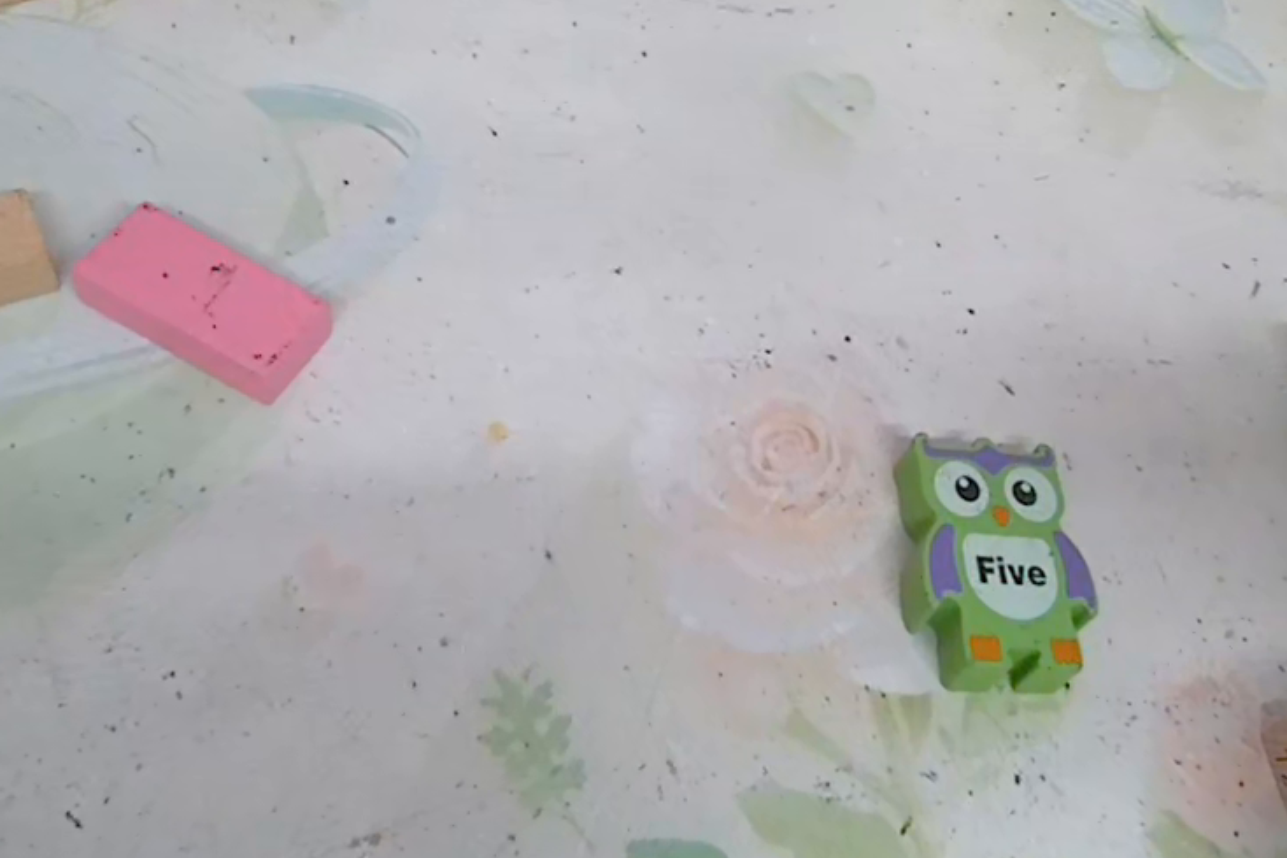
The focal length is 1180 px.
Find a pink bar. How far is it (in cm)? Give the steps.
Position in the image: (162, 274)
Endpoints: (99, 244), (309, 361)
Apparent size = √((309 − 99)² + (361 − 244)²) = 240 px
Real size ≈ 6.4 cm
Distance = focal length × real size / apparent size = 1180 × 6.4 / 240 = 31.5 cm
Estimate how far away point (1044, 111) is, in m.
0.501
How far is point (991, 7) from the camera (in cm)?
53.2
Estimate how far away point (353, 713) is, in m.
0.289
